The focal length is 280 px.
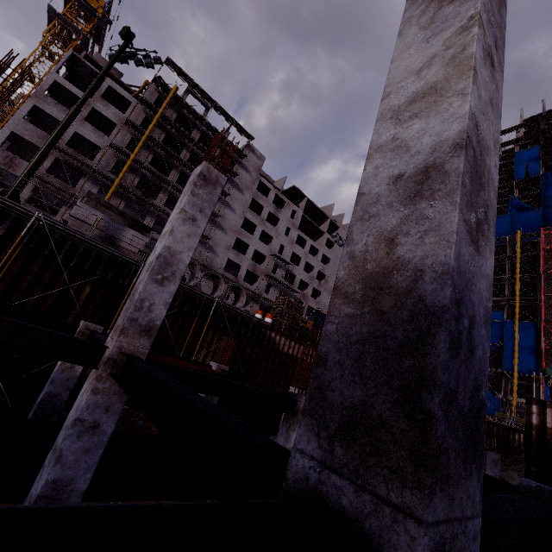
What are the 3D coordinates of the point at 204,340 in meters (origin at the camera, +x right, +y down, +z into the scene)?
(-4.08, 3.69, 15.84)

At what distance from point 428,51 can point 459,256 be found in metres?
1.69

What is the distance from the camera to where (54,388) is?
7.99 meters

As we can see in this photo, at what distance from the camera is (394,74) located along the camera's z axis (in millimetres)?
2131

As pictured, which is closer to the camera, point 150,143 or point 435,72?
point 435,72

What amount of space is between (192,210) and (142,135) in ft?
128

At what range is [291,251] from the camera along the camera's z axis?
53344mm

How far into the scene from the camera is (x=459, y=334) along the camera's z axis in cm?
117

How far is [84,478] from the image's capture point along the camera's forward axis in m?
4.31

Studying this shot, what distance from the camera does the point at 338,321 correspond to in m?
1.47

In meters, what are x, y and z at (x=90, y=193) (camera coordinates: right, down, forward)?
(-10.67, -4.75, 15.92)

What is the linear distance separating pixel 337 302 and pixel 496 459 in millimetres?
25436

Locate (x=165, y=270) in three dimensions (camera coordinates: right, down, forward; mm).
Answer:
(-2129, -108, 5301)

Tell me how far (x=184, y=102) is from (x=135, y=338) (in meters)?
44.7

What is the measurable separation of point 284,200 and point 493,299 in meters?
40.9

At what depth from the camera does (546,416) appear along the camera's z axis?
13.5 metres

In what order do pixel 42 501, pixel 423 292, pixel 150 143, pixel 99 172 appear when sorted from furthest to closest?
pixel 150 143 → pixel 99 172 → pixel 42 501 → pixel 423 292

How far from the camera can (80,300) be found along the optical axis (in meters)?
12.1

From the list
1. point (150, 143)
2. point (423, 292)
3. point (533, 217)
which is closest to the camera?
point (423, 292)

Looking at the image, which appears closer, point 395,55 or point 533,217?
point 395,55

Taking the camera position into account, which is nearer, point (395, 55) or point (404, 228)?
point (404, 228)

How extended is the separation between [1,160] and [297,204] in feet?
147

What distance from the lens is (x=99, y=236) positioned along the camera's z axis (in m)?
15.7
